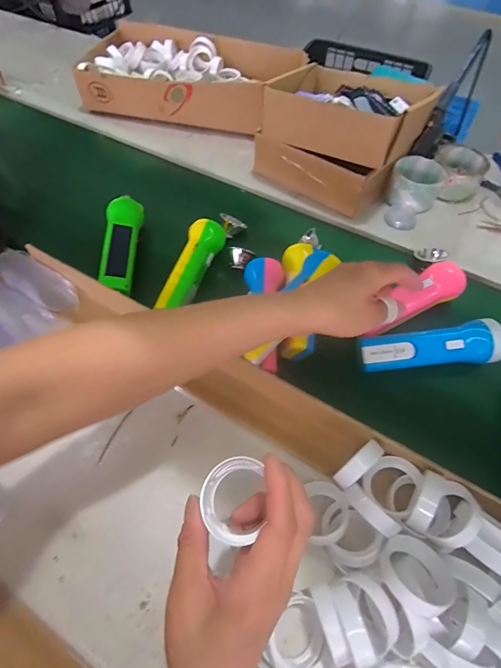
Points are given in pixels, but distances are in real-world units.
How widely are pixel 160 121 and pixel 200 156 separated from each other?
0.409 ft

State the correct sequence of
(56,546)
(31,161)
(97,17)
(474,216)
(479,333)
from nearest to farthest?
(56,546), (479,333), (474,216), (31,161), (97,17)

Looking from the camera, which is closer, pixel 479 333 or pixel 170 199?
pixel 479 333

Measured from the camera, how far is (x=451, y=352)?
1.332 ft

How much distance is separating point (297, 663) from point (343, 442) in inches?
7.13

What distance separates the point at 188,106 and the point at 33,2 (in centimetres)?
130.7

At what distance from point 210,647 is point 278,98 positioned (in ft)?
1.998

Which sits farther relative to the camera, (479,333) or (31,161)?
(31,161)

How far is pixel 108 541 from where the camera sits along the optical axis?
33.2 centimetres

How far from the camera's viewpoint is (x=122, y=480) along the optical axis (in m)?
0.358

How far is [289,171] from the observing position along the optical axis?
582mm

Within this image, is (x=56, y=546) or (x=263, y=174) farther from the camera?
(x=263, y=174)

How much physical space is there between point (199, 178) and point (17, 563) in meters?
0.590

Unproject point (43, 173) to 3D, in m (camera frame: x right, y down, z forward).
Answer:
(-0.382, -0.295, 0.641)

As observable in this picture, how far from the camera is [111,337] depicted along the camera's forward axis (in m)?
0.242

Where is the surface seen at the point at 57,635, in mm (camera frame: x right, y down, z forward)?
(-161, 252, 290)

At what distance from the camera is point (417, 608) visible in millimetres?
256

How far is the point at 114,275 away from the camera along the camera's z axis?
45.5 cm

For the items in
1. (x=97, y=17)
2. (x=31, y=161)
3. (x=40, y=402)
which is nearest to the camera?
(x=40, y=402)

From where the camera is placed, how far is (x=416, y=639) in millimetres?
254

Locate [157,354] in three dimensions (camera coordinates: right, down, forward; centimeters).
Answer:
(-6.7, 1.5, 25.3)

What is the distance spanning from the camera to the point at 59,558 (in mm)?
323

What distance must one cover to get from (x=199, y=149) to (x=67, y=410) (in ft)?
1.934
